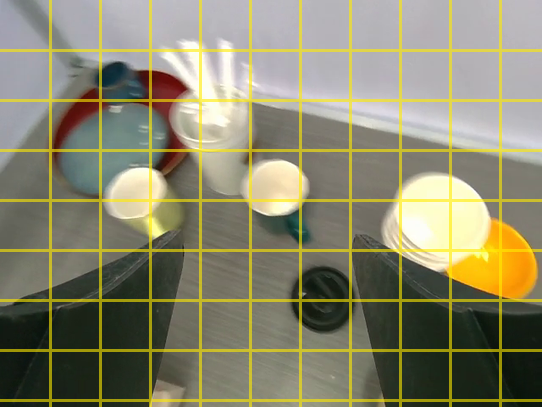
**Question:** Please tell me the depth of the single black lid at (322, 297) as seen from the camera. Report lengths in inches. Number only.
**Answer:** 17.4

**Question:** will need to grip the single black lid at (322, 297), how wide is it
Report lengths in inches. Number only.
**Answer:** 3.3

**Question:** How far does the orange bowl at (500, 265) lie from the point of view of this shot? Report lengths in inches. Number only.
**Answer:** 17.4

